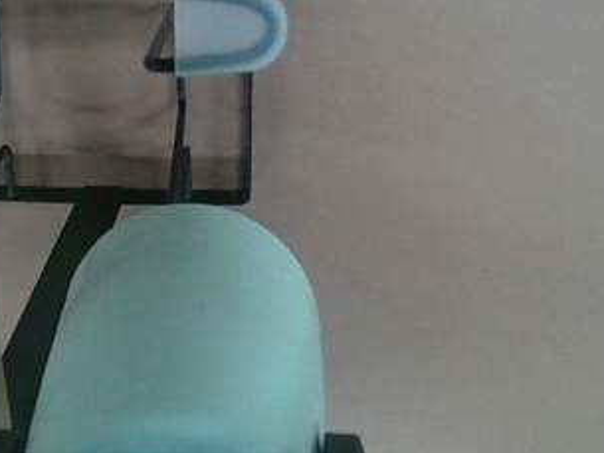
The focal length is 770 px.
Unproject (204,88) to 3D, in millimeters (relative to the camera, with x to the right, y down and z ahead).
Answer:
(-41, -59, 321)

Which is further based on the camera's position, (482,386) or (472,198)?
(482,386)

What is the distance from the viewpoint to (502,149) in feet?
1.124

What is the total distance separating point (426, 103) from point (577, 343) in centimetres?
15.1

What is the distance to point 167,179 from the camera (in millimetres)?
339

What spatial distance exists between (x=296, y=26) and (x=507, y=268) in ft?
0.503

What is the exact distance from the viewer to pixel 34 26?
0.304m

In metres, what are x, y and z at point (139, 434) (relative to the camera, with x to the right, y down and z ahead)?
(-0.027, 0.034, 0.125)

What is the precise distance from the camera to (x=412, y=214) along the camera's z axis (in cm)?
35.5

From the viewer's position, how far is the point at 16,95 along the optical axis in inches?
12.47

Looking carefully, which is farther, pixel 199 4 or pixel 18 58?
pixel 18 58

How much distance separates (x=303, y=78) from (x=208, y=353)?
198 millimetres

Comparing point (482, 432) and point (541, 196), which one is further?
point (482, 432)

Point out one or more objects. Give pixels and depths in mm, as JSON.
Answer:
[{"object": "mint green cup", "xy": [175, 406], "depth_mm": 130}, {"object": "grey-blue prong", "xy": [230, 26], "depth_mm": 161}]

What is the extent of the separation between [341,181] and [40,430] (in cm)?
22.5

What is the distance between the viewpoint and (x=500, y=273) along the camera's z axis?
1.223 feet

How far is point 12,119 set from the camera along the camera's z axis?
0.321 m

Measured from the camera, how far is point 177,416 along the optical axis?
12.8 cm
